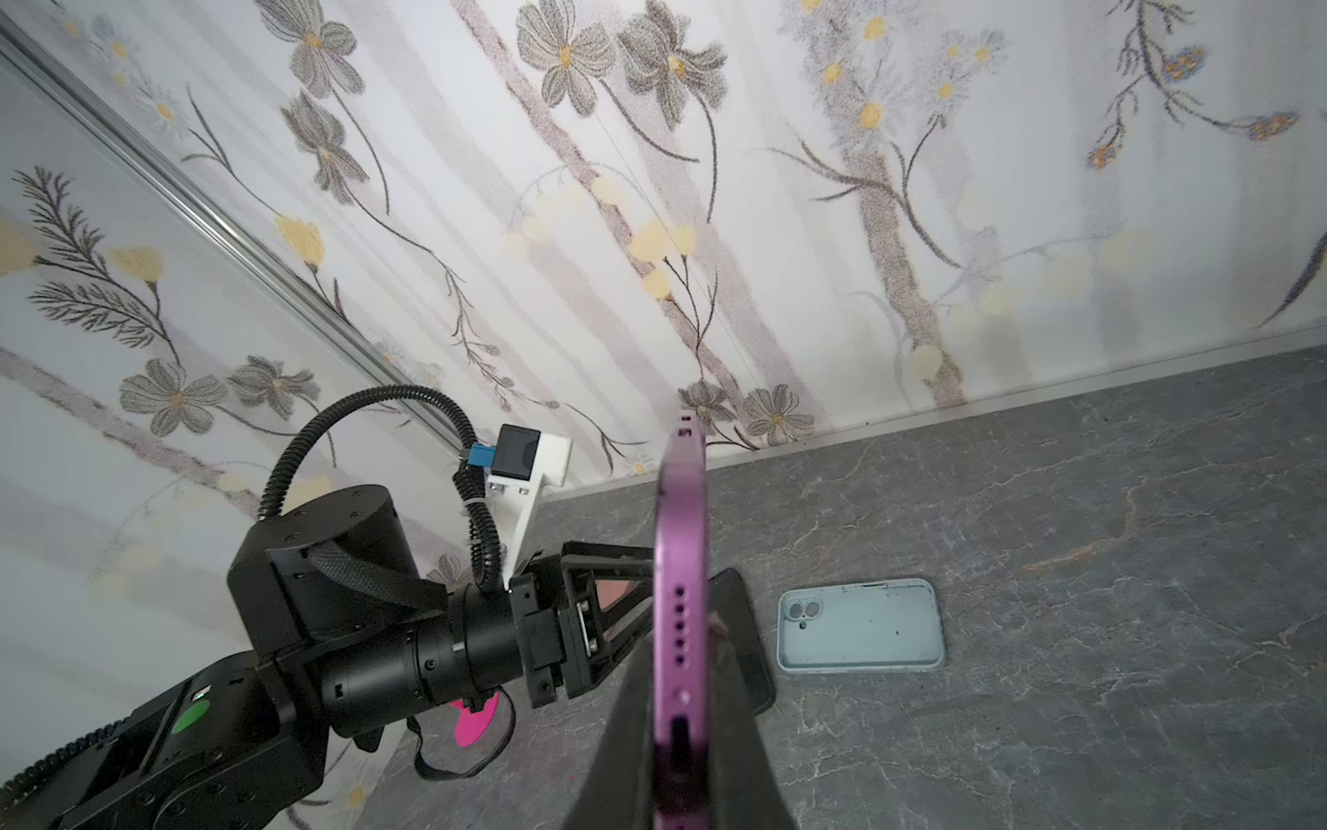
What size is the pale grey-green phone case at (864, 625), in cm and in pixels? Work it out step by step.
True span ≈ 14.9 cm
Opposite edges: (778, 627), (940, 624)
Span in the image = √((940 − 778)² + (627 − 624)²) = 162 px
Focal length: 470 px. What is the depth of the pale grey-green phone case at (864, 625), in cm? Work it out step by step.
Distance from the camera = focal length × true span ÷ span in the image = 470 × 14.9 ÷ 162 = 43.2 cm
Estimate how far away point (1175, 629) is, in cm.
32.5
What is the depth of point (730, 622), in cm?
51.5
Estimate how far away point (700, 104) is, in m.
0.451
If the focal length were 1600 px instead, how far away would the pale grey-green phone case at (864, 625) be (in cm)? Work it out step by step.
Distance from the camera = focal length × true span ÷ span in the image = 1600 × 14.9 ÷ 162 = 147.2 cm
